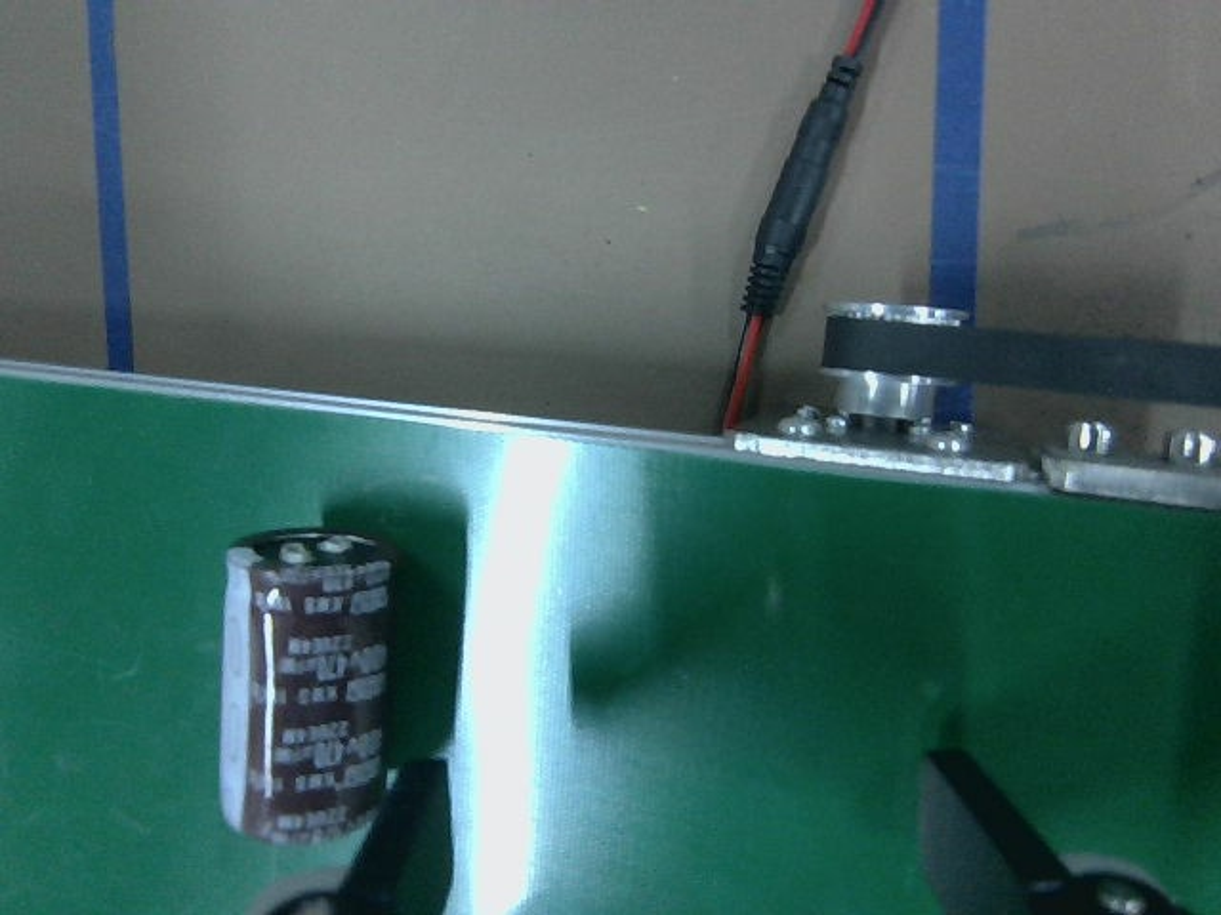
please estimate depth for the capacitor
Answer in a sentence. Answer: The distance between the lens and the capacitor is 16.0 cm.
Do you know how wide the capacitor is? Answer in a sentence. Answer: A gripper closing on the capacitor needs an opening of about 3.0 cm.
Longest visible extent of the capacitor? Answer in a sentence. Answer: At full length, the capacitor measures close to 6.0 cm.
